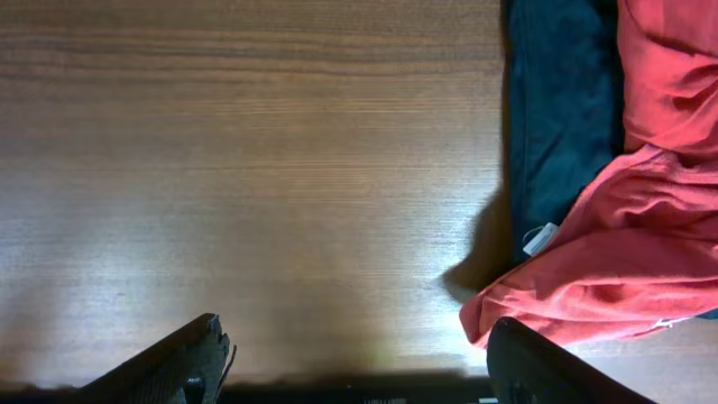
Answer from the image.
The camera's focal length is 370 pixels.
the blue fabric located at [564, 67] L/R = Right
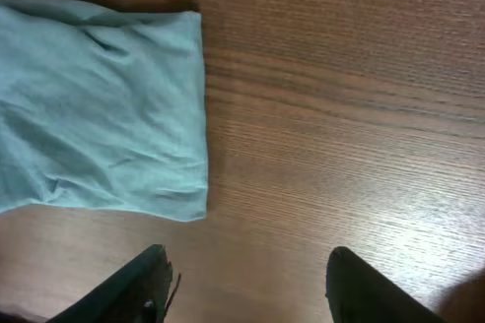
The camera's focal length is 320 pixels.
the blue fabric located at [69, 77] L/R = Left
